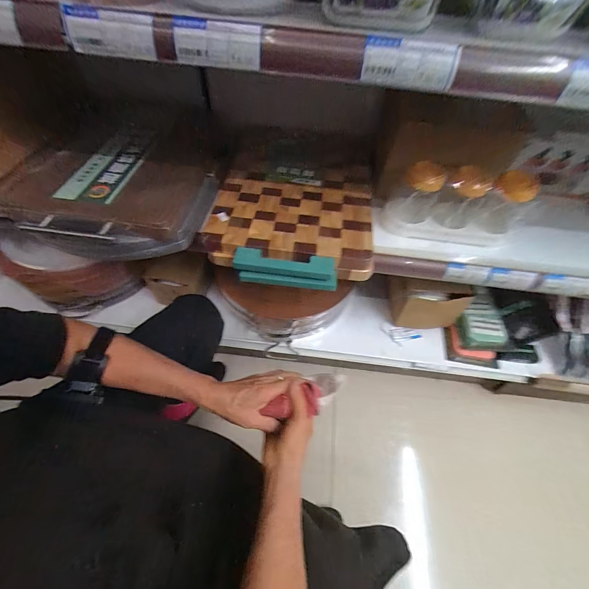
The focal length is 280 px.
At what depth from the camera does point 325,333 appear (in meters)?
0.80

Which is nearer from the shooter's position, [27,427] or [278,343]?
[27,427]

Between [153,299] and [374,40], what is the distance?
2.484 ft

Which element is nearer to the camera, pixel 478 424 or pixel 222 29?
pixel 222 29

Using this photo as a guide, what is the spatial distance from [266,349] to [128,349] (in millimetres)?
409

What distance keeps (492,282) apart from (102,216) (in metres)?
0.69

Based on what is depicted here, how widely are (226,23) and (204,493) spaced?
0.55 metres

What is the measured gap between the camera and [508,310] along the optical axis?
2.489 feet

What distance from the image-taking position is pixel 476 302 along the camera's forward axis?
30.82 inches

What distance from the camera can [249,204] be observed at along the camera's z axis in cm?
51.5

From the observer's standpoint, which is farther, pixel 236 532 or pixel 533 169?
pixel 533 169

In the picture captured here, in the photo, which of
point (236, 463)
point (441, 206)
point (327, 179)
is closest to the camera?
point (236, 463)

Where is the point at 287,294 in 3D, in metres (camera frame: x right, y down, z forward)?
(-0.018, 0.001, 0.710)

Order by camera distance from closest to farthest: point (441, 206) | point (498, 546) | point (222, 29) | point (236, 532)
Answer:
point (222, 29) < point (236, 532) < point (441, 206) < point (498, 546)

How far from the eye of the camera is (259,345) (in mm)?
758

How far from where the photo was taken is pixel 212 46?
302 mm

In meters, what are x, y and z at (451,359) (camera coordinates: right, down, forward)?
(0.409, 0.171, 0.744)

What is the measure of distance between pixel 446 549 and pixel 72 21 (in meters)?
1.17

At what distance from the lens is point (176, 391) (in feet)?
1.29

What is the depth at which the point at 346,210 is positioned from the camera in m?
0.51

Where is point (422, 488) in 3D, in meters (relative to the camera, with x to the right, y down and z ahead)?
(0.343, 0.520, 0.765)

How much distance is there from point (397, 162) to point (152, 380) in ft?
1.76

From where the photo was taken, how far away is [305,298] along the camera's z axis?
2.276 ft
